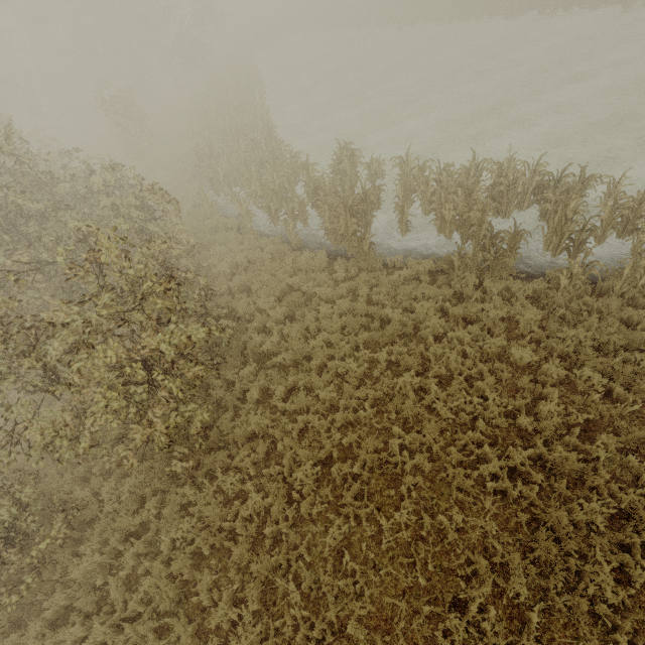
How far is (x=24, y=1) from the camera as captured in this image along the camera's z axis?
76.5ft

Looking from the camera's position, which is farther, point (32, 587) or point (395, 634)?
point (32, 587)

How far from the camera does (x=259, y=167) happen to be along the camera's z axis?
53.1 ft

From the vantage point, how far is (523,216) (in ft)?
35.9

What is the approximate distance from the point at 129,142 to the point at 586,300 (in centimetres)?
2513

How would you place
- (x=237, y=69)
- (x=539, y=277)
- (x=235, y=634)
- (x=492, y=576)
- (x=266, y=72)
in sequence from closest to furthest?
(x=492, y=576)
(x=235, y=634)
(x=539, y=277)
(x=237, y=69)
(x=266, y=72)

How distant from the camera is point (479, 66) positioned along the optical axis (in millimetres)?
21219

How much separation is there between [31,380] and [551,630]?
29.4 ft

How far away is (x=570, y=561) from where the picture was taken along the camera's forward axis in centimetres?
508

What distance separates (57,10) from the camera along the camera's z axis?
79.8 feet

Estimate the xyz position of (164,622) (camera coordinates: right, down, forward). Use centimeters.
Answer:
(-287, 545, 586)

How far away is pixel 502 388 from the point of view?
23.3 ft

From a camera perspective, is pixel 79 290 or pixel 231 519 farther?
pixel 79 290

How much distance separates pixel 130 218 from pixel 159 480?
25.4ft

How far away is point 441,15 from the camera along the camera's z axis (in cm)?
2758

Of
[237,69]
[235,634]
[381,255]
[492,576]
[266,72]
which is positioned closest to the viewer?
[492,576]

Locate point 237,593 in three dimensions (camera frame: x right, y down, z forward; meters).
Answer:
(-1.47, 4.67, 5.57)

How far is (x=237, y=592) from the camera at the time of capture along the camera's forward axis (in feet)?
19.4

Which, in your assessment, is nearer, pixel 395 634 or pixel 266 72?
pixel 395 634

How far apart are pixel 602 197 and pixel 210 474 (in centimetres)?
1473

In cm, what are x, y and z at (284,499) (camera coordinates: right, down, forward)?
(-77, 361, 658)

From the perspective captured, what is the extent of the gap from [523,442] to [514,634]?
2.99 metres
